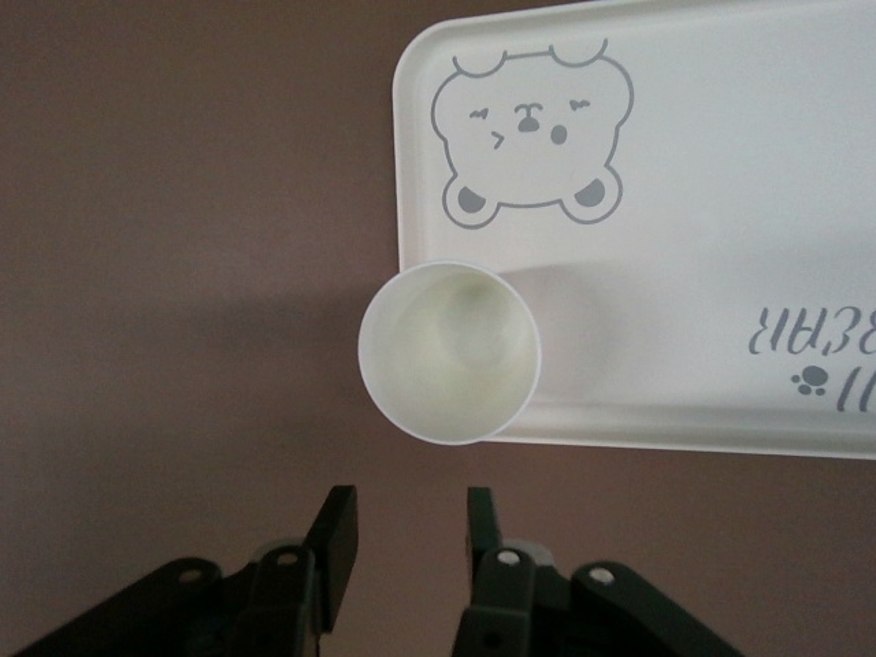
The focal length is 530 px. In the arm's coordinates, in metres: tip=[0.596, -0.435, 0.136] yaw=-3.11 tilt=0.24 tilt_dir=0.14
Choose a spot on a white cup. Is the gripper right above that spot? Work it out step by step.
White cup: pixel (448, 334)
Where the gripper would land: (483, 414)
Error right in the picture: about -0.020 m
Error up in the picture: about 0.047 m
Picture right, in the arm's axes = (cos(yaw), sin(yaw)) = (cos(-3.11), sin(-3.11)) = (-1.000, -0.032)
Picture up, in the arm's axes = (-sin(yaw), cos(yaw)) = (0.032, -1.000)
Move = error right * picture right + error up * picture up = -0.020 * (-1.000, -0.032) + 0.047 * (0.032, -1.000) = (0.022, -0.046) m
New position = tip + move = (0.596, -0.435) + (0.022, -0.046) = (0.618, -0.481) m
Length of the move = sqrt(0.022^2 + (-0.046)^2) = 0.051 m
Lined up (within 0.02 m)? 0.051 >= 0.02, so no
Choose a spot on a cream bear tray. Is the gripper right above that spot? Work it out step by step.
Cream bear tray: pixel (659, 164)
Where the gripper would land: (483, 414)
Error right in the picture: about 0.090 m
Error up in the picture: about 0.133 m
Picture right, in the arm's axes = (cos(yaw), sin(yaw)) = (cos(-3.11), sin(-3.11)) = (-1.000, -0.032)
Picture up, in the arm's axes = (-sin(yaw), cos(yaw)) = (0.032, -1.000)
Move = error right * picture right + error up * picture up = 0.090 * (-1.000, -0.032) + 0.133 * (0.032, -1.000) = (-0.086, -0.136) m
New position = tip + move = (0.596, -0.435) + (-0.086, -0.136) = (0.510, -0.571) m
Length of the move = sqrt((-0.086)^2 + (-0.136)^2) = 0.161 m
Lined up (within 0.02 m)? 0.161 >= 0.02, so no
